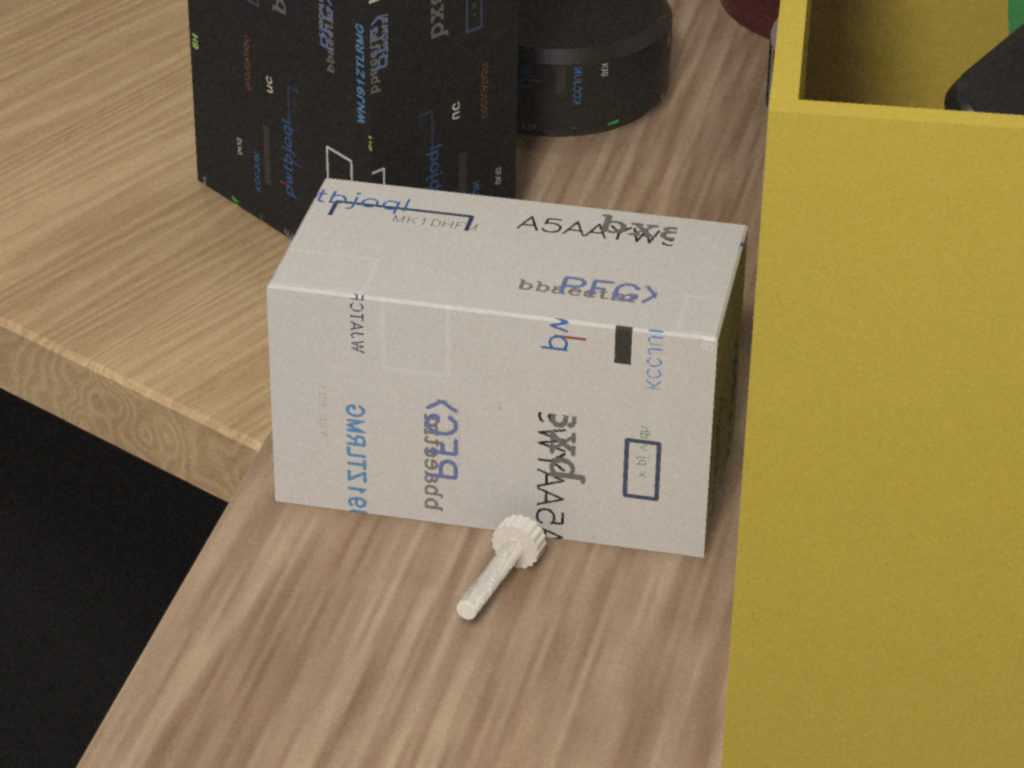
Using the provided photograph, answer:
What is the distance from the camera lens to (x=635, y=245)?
2.572 ft

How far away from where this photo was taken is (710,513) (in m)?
0.79

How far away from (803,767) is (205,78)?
398 millimetres

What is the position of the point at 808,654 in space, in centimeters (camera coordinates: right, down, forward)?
(6.6, 6.0, 61.2)

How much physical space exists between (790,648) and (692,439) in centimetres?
15.7

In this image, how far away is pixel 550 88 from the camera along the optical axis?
0.98 m

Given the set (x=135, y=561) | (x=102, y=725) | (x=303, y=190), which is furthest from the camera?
(x=135, y=561)

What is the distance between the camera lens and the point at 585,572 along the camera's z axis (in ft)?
2.55

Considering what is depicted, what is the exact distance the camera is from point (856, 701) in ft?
2.03

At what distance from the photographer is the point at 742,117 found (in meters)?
1.01

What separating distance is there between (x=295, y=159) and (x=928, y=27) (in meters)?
0.22

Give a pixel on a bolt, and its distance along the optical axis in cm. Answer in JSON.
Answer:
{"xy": [511, 551], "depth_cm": 77.0}

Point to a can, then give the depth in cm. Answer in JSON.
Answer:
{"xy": [590, 64], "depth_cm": 97.6}

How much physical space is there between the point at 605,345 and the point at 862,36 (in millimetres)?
235

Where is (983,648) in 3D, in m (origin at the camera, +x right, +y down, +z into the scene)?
(0.103, 0.058, 0.605)

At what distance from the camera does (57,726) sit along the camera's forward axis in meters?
1.54

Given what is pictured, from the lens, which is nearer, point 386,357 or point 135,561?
point 386,357

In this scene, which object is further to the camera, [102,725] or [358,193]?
[358,193]

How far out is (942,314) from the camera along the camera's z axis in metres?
0.56
